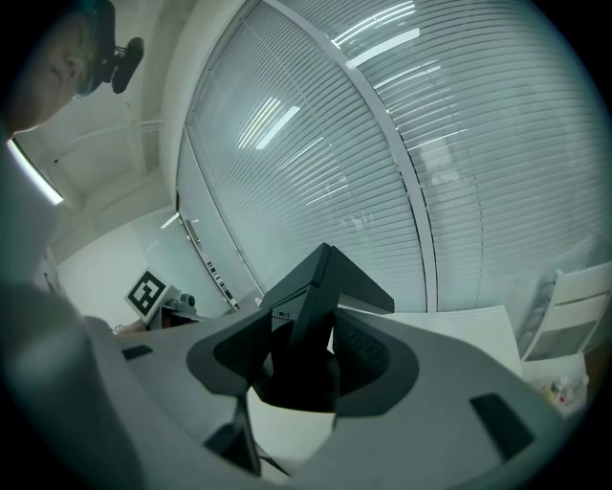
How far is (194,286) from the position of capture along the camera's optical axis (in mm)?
2208

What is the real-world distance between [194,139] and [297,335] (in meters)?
1.393

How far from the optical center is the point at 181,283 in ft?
6.659

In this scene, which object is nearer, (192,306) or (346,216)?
(192,306)

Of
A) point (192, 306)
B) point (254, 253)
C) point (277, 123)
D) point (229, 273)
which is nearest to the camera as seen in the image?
point (192, 306)

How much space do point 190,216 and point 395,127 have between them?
6.989 ft

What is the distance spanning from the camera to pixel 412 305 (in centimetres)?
45.4

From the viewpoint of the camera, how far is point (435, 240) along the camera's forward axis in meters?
0.325

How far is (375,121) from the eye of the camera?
0.957 feet

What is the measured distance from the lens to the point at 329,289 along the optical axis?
95 mm

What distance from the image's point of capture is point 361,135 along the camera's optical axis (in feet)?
1.082

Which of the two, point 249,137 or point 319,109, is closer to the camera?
point 319,109

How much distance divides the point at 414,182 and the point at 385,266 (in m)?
0.291

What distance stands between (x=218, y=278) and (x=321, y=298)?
3.174 m

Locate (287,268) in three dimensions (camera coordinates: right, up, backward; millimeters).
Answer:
(-108, -148, -789)

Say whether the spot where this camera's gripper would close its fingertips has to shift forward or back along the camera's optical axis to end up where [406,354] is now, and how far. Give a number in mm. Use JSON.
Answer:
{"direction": "back", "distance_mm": 68}

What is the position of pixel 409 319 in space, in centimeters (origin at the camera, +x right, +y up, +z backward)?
(36.4, -27.4, -41.2)

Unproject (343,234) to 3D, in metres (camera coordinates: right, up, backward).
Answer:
(0.133, 0.024, -0.507)

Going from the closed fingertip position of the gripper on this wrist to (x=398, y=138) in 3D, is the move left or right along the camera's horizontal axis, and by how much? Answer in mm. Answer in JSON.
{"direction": "right", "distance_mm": 222}

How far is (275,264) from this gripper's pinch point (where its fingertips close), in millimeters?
756

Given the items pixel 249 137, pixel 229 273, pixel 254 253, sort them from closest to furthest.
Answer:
pixel 249 137 < pixel 254 253 < pixel 229 273

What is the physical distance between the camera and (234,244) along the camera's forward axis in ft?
3.345

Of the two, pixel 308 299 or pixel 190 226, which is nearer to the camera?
pixel 308 299

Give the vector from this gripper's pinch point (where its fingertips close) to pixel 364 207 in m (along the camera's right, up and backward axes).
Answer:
(0.187, 0.160, -0.317)

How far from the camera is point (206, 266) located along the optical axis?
248.9 centimetres

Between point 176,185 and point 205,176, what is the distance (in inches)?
49.80

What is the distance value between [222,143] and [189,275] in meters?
2.572
